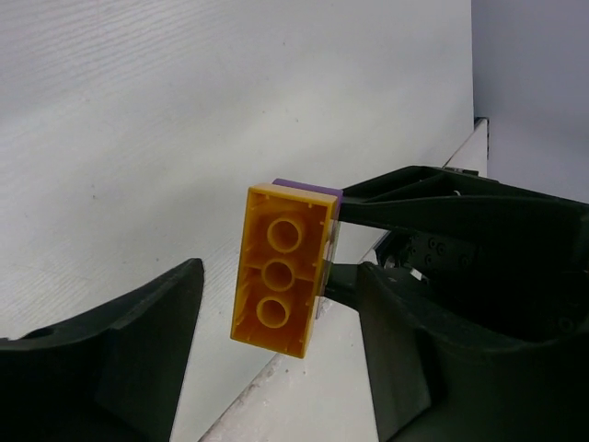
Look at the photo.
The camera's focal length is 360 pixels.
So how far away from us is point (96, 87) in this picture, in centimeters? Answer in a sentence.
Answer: Point (96, 87) sits 22.4 centimeters from the camera.
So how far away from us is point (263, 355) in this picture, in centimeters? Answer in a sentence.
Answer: Point (263, 355) sits 39.6 centimeters from the camera.
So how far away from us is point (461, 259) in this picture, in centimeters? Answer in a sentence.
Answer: Point (461, 259) sits 17.7 centimeters from the camera.
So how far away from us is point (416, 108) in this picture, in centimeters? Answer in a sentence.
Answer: Point (416, 108) sits 49.7 centimeters from the camera.
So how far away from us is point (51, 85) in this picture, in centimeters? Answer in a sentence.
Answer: Point (51, 85) sits 20.8 centimeters from the camera.
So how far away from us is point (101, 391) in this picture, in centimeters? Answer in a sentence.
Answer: Point (101, 391) sits 7.1 centimeters from the camera.
